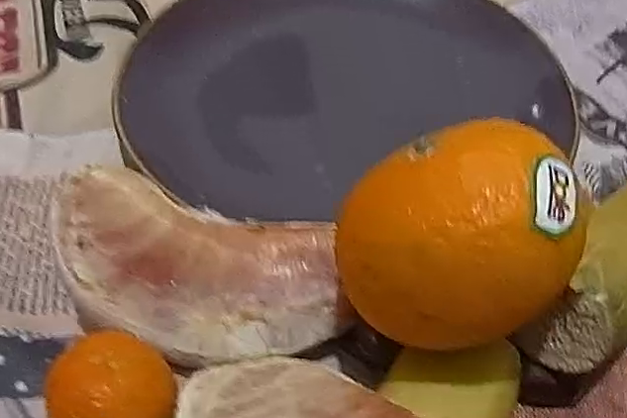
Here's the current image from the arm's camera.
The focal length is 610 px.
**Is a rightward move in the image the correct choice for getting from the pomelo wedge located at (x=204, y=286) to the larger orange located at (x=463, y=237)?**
yes

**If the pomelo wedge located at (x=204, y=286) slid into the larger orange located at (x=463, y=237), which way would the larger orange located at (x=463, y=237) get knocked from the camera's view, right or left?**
right

